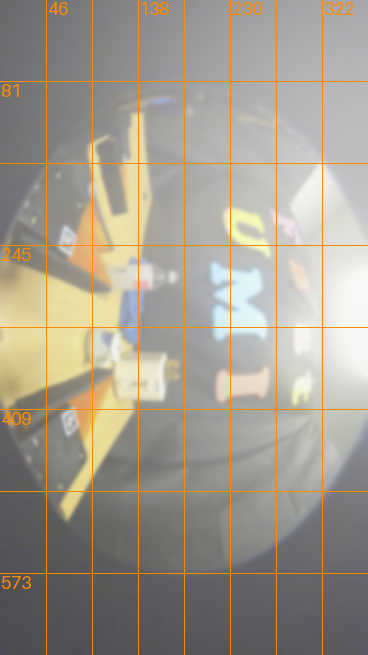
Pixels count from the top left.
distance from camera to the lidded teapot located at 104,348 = 0.29 m
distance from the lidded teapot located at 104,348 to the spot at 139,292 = 0.36 m
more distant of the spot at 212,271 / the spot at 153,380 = the spot at 212,271
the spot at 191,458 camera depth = 0.51 m
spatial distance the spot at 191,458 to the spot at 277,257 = 1.12 m
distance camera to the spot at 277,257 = 0.71 m
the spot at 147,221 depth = 0.68 m
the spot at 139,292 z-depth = 0.60 m
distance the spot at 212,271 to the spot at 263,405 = 0.73 m
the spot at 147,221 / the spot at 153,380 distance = 0.73 m
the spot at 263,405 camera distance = 0.68 m
